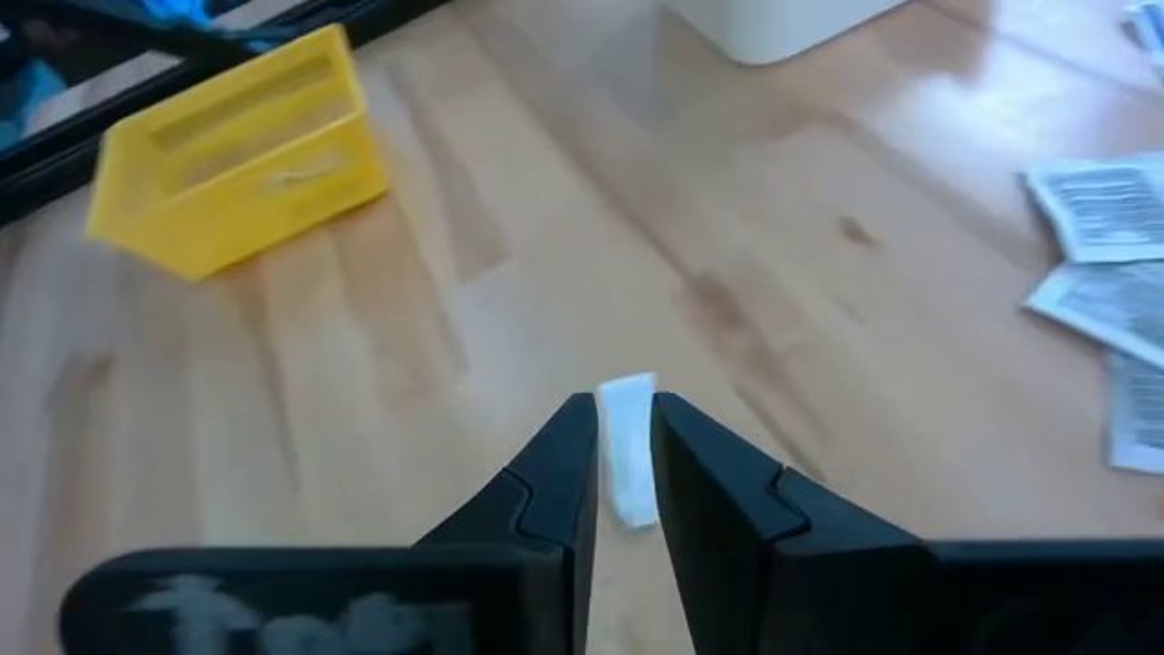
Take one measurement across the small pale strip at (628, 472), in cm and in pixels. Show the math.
Physical size ≈ 5.9 cm
Edge pixels: (626, 378), (630, 529)
Size in pixels = √((630 - 626)² + (529 - 378)²) = 151 px
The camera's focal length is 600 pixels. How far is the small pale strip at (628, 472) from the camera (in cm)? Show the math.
Depth = focal length · physical size / size in pixels = 600 · 5.9 / 151 = 23.4 cm
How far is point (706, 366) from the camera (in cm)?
23.5
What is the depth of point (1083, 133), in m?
0.25
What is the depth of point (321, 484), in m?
0.25
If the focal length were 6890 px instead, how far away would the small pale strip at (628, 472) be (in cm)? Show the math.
Depth = focal length · physical size / size in pixels = 6890 · 5.9 / 151 = 269.2 cm
